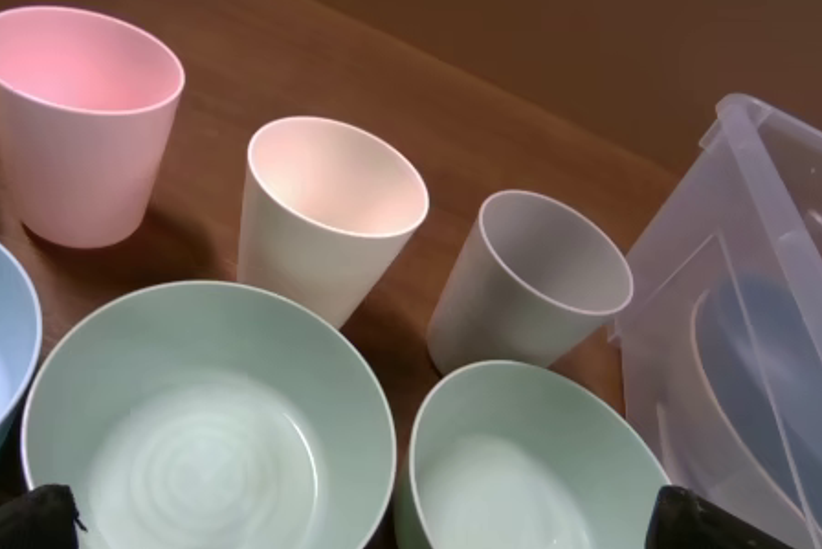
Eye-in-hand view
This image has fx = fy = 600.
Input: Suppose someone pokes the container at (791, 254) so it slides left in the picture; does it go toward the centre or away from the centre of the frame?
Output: Toward the centre
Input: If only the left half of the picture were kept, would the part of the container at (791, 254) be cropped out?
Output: Yes
